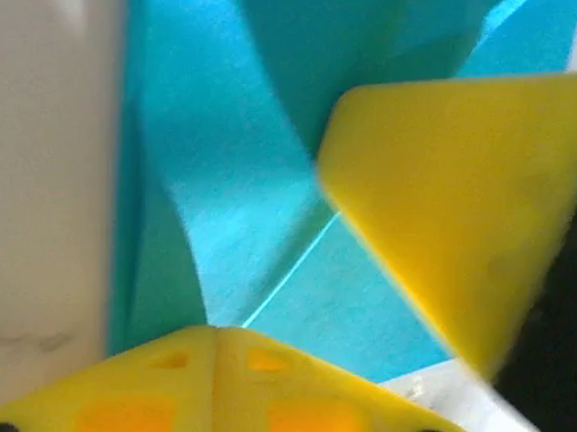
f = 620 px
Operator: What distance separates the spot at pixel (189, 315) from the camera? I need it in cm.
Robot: about 8.9 cm
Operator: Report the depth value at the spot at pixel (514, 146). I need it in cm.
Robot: about 6.8 cm
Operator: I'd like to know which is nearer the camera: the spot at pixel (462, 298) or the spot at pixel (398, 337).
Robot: the spot at pixel (462, 298)
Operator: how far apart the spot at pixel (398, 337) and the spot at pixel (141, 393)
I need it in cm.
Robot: about 6.5 cm
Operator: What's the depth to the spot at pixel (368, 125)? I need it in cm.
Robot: about 8.5 cm
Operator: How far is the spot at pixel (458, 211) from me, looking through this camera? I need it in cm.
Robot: about 7.3 cm
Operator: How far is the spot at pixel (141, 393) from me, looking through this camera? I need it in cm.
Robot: about 7.0 cm
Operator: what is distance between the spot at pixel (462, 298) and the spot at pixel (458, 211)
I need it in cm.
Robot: about 1.0 cm
